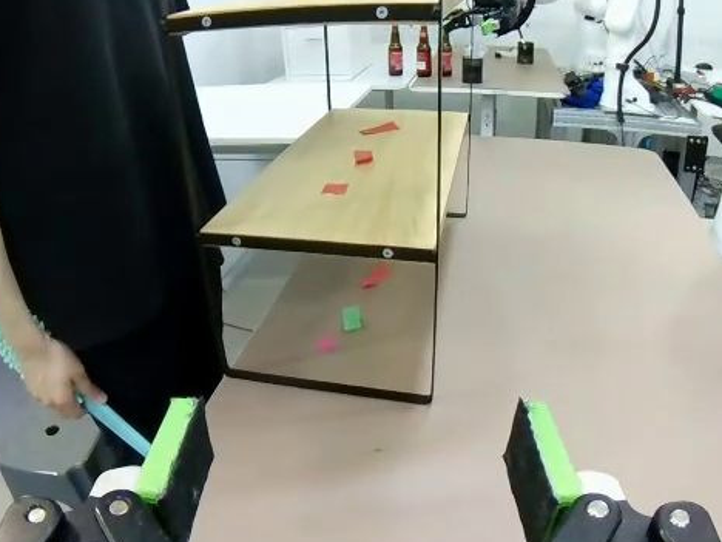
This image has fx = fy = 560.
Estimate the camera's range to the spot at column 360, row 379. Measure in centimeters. ~53.7 cm.
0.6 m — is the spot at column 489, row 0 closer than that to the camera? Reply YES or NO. NO.
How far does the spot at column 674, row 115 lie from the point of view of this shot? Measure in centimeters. ~192.8 cm.
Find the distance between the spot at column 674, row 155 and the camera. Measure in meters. ~2.110 m.
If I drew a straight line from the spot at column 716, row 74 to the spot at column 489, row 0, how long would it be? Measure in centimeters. ~245.7 cm.
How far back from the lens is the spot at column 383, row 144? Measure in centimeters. ~63.8 cm.
